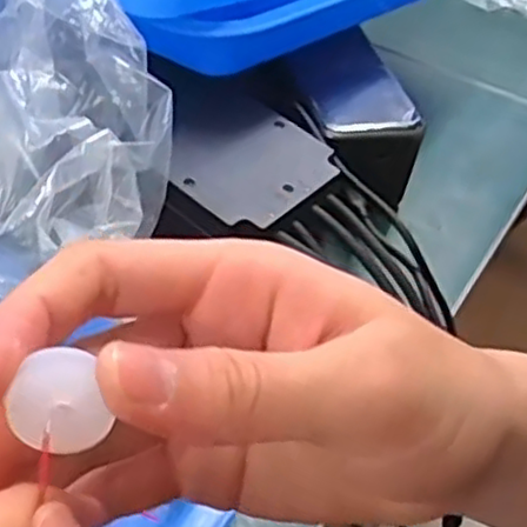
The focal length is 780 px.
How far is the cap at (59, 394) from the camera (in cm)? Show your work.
Endpoints: (5, 416), (115, 416)
True span ~ 2.1 cm
Span in pixels = 115 - 5 = 110 px
Depth = focal length * true span / span in pixels = 780 * 2.1 / 110 = 14.9 cm
